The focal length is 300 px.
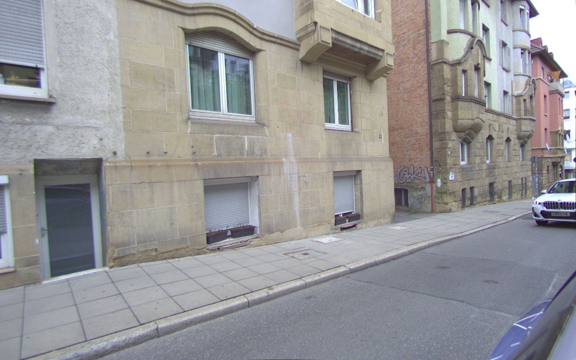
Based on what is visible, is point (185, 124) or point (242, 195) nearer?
point (185, 124)

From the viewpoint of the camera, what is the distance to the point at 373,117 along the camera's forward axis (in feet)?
34.0

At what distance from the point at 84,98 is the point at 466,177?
16479 millimetres

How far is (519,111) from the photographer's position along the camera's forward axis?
73.1 feet

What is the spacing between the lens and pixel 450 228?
974 centimetres

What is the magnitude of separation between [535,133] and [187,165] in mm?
28439

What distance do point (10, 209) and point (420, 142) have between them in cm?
1551

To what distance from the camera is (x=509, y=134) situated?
67.6 ft

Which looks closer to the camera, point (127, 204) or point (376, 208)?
point (127, 204)

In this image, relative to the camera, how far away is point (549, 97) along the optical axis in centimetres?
3049

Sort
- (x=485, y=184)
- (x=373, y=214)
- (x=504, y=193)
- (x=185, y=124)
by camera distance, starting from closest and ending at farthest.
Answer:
(x=185, y=124), (x=373, y=214), (x=485, y=184), (x=504, y=193)

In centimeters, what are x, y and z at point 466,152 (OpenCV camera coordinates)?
(1009, -128, 1653)

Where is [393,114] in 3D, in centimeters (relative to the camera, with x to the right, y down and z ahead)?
(595, -323, 1617)

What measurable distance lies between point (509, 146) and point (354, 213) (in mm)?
18887

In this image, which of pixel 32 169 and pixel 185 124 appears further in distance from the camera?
pixel 185 124

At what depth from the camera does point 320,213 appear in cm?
842

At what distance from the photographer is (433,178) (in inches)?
577

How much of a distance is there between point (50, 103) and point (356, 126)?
26.4ft

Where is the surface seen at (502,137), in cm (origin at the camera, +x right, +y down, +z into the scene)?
(1435, -247, 1957)

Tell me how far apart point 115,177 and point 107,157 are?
361mm

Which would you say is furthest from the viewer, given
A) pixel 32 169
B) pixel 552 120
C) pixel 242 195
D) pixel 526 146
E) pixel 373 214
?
pixel 552 120

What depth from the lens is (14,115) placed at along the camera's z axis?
173 inches

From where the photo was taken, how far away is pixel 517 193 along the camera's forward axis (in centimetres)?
2166
